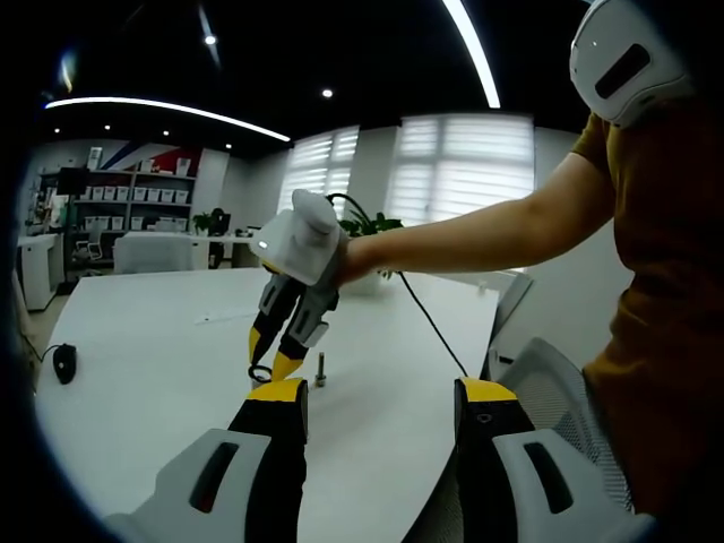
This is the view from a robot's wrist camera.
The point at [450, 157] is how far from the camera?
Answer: 239.0 cm
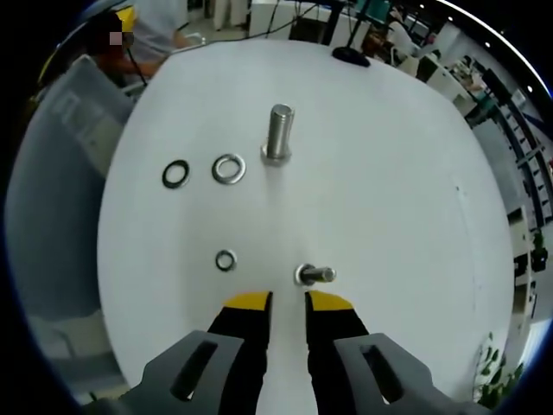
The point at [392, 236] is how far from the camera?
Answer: 18.0 cm
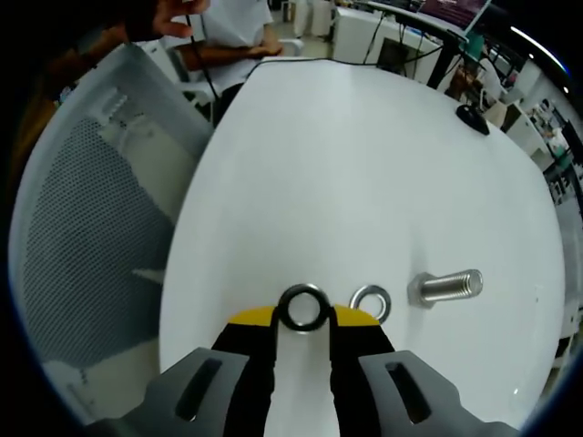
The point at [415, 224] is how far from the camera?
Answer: 16.0 cm
